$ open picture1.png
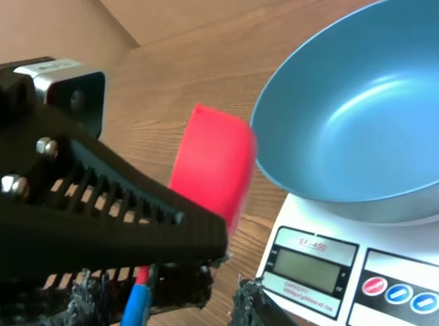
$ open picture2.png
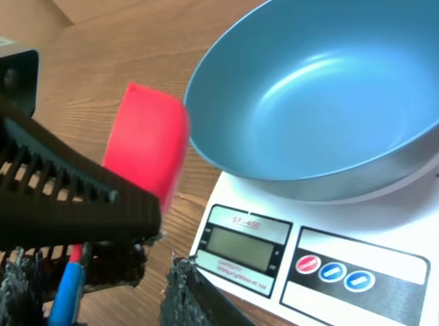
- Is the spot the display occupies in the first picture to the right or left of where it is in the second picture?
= right
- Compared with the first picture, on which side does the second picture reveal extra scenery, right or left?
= right
